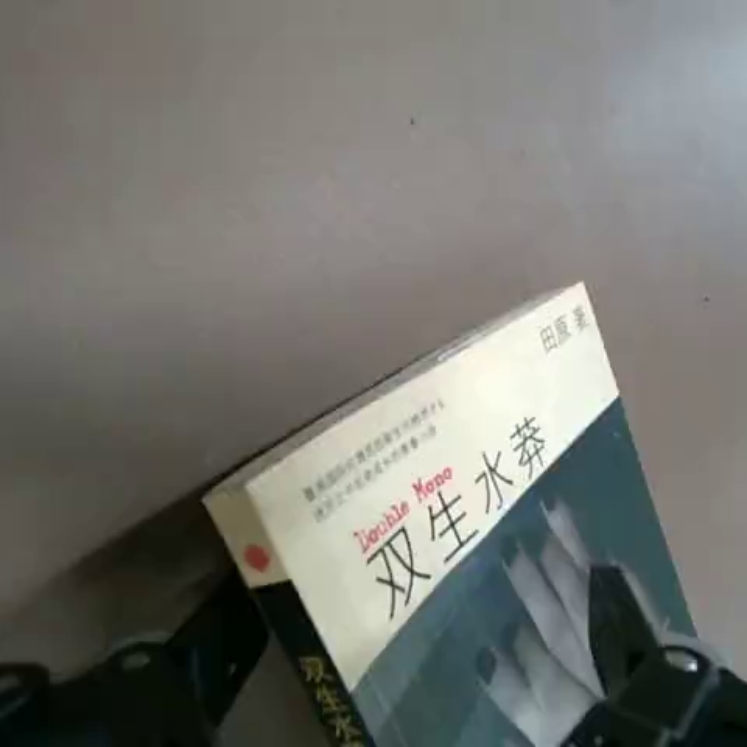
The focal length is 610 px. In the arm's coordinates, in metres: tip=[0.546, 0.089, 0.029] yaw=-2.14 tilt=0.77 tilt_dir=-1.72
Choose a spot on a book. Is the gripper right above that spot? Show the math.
Book: at (476, 515)
Where the gripper would land: (431, 577)
Error right in the picture ≈ 0.016 m
Error up in the picture ≈ 0.015 m
Picture right, in the arm's axes = (cos(yaw), sin(yaw)) = (cos(-2.14), sin(-2.14)) = (-0.539, -0.842)
Picture up, in the arm's axes = (-sin(yaw), cos(yaw)) = (0.842, -0.539)
Move = error right × picture right + error up × picture up = 0.016 × (-0.539, -0.842) + 0.015 × (0.842, -0.539) = (0.004, -0.022) m
Target = tip + move = (0.546, 0.089) + (0.004, -0.022) = (0.550, 0.067) m
Length of the move = √(0.004² + (-0.022)²) = 0.022 m
Lined up (within 0.02 m)? 0.022 ≥ 0.02, so no
